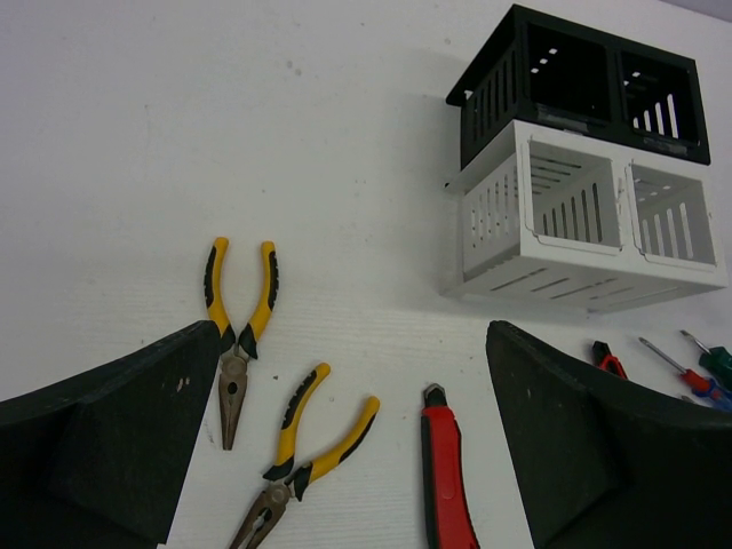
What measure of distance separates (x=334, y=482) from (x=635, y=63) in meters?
0.436

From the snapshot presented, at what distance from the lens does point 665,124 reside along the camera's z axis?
406 mm

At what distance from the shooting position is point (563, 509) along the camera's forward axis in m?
0.093

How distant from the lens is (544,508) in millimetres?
102

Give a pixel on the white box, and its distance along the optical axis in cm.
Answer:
(492, 229), 34.2 cm

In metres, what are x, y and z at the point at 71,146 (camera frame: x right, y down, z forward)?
(-0.243, -0.109, 0.360)

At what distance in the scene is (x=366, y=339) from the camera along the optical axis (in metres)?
0.387

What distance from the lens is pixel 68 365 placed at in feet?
1.058

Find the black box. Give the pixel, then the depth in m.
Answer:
(492, 103), 0.384 m

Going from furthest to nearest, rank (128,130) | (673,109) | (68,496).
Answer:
1. (673,109)
2. (128,130)
3. (68,496)

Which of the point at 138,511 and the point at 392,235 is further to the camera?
the point at 392,235

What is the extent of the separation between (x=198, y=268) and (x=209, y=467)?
0.506ft

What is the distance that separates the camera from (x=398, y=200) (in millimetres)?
429

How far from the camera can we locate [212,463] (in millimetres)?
332

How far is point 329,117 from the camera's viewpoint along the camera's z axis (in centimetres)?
43.1

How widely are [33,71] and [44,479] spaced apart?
0.425 meters

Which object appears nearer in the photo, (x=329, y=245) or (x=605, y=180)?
(x=605, y=180)

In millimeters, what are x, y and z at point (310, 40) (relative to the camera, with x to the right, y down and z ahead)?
(-59, -242, 447)

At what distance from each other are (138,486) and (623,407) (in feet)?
0.330
